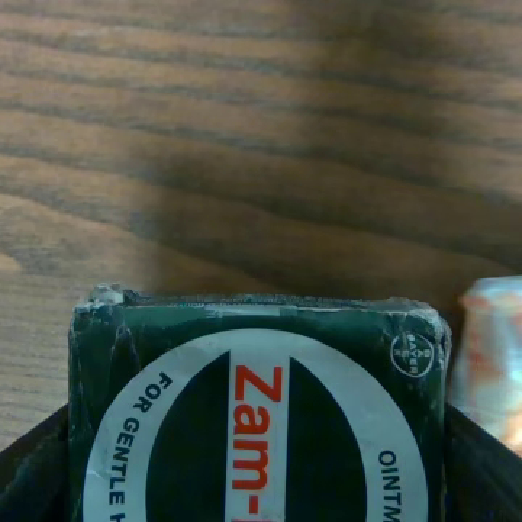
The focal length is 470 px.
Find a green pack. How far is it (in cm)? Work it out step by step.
Position in the image: (258, 399)
Opposite edges: (70, 403), (443, 409)
Apparent span = √((443 - 70)² + (409 - 403)²) = 373 px
Real span ≈ 5.8 cm
Distance from the camera = focal length × real span / apparent span = 470 × 5.8 / 373 = 7.3 cm
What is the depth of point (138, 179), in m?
0.131
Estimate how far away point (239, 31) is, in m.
0.128
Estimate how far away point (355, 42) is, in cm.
12.5
